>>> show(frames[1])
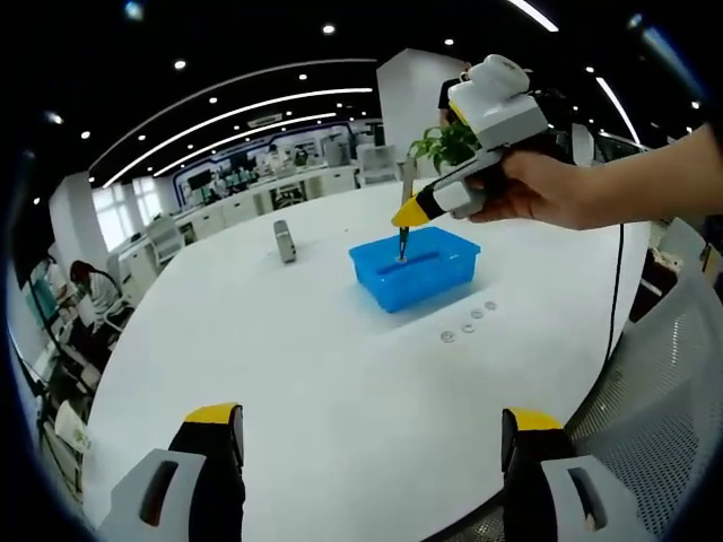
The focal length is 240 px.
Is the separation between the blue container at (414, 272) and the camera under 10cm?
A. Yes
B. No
B.
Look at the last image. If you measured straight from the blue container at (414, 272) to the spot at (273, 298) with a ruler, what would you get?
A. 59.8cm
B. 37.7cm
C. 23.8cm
C.
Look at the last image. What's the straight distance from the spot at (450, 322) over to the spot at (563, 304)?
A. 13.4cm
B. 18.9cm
B.
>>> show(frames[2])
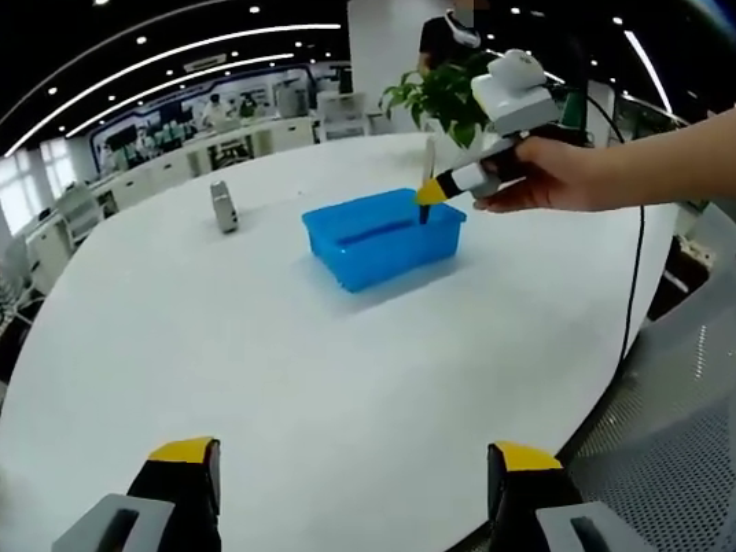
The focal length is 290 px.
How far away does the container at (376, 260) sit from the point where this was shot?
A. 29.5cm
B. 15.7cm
A.
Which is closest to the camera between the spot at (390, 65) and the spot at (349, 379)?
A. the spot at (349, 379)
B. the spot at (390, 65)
A.
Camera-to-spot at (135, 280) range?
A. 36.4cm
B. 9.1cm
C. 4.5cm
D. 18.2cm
A.
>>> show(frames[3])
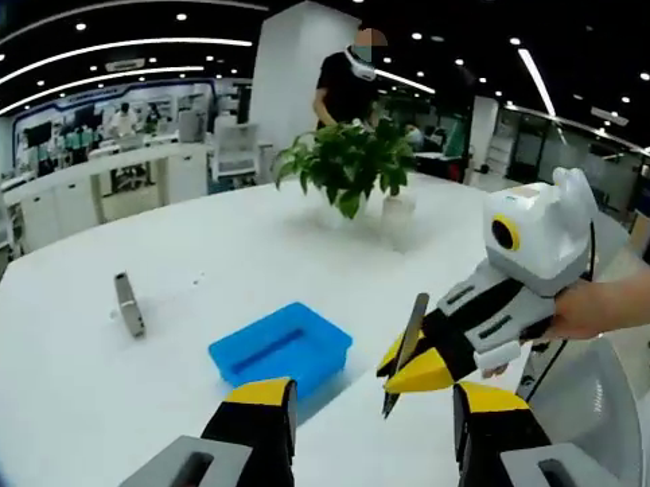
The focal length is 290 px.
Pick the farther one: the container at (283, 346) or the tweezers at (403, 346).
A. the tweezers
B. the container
B.
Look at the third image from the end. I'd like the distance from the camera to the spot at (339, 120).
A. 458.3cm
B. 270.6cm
A.
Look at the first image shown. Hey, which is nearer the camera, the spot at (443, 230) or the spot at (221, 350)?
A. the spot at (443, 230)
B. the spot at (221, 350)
B.
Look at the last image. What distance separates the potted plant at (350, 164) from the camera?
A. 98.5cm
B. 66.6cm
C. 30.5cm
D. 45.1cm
B.
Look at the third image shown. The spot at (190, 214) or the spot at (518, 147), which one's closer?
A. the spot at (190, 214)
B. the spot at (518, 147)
A.
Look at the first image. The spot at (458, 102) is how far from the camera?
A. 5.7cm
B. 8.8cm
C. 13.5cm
C.
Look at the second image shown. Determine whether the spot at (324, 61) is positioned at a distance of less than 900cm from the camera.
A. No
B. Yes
B.
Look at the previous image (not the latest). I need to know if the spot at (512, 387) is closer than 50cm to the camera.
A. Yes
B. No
A.
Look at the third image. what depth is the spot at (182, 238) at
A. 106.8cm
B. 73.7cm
B.
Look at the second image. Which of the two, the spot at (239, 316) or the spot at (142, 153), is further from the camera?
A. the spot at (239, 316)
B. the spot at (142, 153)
B.
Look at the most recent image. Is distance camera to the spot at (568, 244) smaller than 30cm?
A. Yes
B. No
A.
